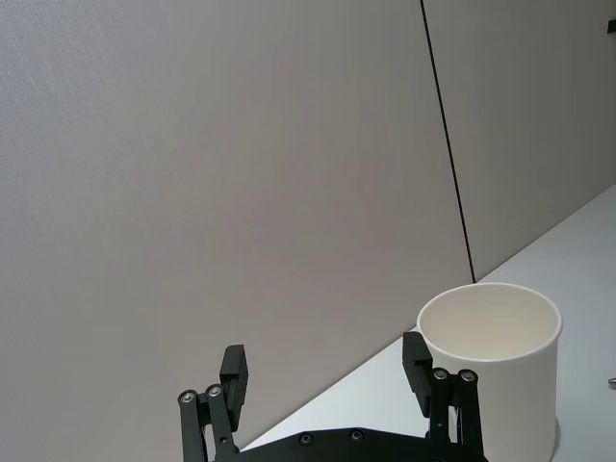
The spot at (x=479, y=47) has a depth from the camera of 46 centimeters.
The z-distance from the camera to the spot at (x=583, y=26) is 55 centimeters.
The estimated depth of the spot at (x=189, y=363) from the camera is 31 centimeters.
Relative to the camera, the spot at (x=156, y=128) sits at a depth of 28 centimeters.
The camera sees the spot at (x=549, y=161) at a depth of 55 centimeters.
